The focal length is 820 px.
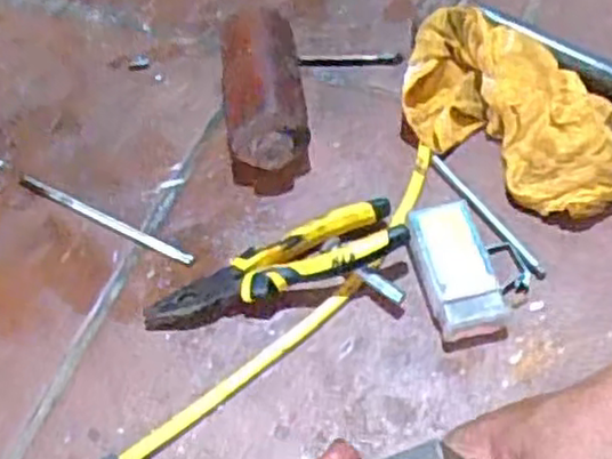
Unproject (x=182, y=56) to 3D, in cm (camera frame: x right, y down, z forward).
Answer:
(-10.1, -14.1, 67.7)

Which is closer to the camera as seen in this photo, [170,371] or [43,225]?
[170,371]

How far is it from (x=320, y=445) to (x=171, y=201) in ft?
0.682

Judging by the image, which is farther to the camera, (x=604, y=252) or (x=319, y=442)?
(x=604, y=252)

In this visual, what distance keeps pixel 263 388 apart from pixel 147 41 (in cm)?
32.5

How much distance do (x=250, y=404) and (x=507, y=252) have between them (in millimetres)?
198

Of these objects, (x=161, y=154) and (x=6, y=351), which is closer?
(x=6, y=351)

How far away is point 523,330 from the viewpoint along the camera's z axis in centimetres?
52.7

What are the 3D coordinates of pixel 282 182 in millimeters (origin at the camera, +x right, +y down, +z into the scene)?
(-17, -34, 600)

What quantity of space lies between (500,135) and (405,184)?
0.257 ft

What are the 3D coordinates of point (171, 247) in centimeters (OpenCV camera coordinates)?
(-9.2, 1.2, 57.1)

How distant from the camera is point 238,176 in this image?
601mm

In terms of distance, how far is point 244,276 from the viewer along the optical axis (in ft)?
1.760

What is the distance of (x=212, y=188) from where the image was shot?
0.599 m

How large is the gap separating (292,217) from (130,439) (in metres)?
0.185

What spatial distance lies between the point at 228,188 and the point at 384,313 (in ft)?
0.487

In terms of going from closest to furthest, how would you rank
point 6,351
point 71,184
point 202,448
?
point 202,448 < point 6,351 < point 71,184

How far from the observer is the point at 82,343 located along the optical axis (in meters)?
0.545

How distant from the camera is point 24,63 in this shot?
0.679 meters

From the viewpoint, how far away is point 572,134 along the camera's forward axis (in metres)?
0.575

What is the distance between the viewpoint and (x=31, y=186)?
604 mm

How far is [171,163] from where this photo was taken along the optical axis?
61.7 cm

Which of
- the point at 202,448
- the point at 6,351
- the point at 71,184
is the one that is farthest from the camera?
the point at 71,184
